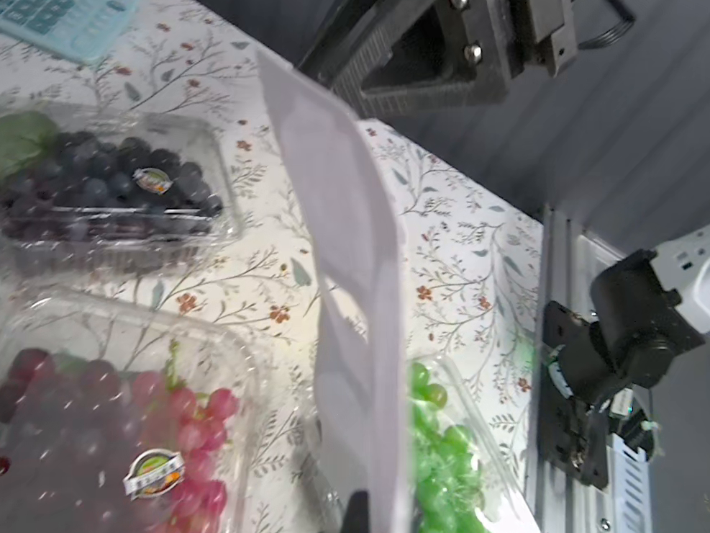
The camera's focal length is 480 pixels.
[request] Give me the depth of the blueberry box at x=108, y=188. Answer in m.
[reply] Estimated at 0.36 meters.
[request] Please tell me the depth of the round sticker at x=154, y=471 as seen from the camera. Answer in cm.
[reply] Maybe 23 centimeters.
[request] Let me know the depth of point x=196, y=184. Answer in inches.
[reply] I'd say 15 inches.
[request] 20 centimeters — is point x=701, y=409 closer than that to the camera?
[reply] no
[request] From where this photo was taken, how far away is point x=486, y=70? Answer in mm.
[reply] 201 millimeters or so.
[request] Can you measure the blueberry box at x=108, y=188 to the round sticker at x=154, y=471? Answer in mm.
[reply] Just about 208 millimeters.
